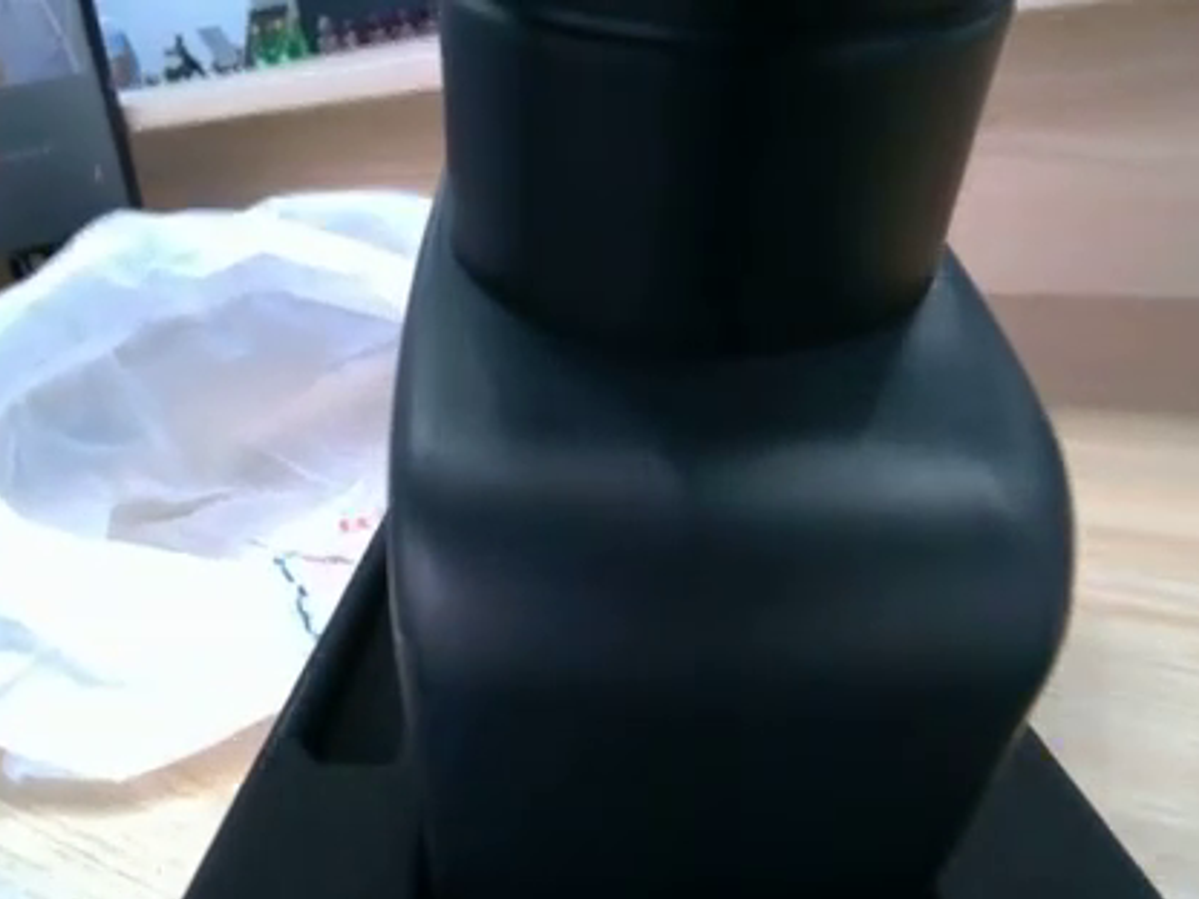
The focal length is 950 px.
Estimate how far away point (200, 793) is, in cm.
31.5
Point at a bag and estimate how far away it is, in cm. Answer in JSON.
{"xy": [131, 427], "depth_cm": 48.7}
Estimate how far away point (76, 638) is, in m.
0.353
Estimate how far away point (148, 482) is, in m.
0.492
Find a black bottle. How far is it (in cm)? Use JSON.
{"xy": [733, 531], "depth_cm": 5.1}
